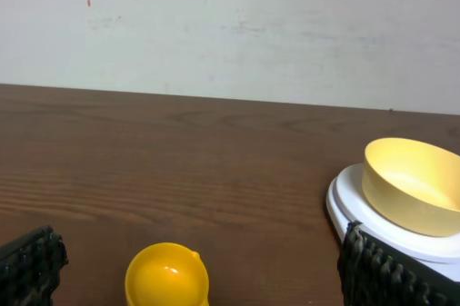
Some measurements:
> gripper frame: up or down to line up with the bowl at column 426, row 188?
down
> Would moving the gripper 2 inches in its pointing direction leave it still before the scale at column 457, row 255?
yes
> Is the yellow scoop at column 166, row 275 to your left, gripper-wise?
yes
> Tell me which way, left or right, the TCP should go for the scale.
right
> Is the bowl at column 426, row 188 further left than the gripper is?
no
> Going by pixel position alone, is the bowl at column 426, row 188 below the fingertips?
no
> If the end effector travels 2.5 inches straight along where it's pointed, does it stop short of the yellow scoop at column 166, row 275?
yes
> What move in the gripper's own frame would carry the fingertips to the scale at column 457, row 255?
right 9.3 inches, down 5.6 inches, forward 5.0 inches
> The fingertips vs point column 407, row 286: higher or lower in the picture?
higher
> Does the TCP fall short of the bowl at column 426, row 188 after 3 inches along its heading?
yes
